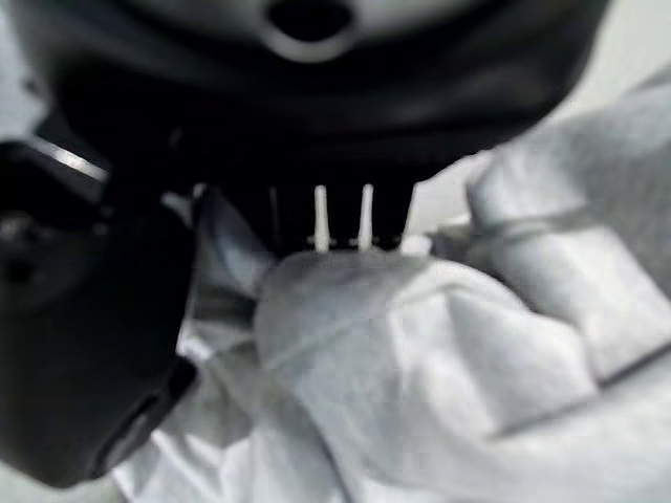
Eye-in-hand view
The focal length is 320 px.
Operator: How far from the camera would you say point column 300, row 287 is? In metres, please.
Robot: It's 0.074 m away.
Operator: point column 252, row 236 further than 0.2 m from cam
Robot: no
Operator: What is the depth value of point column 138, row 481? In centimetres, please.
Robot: Roughly 8.7 cm from the viewpoint.
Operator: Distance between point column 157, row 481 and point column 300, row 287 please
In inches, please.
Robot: About 2.7 in.
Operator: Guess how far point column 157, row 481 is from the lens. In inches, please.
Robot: Roughly 3.4 in from the viewpoint.
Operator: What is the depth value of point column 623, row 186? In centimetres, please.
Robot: 6.1 cm.
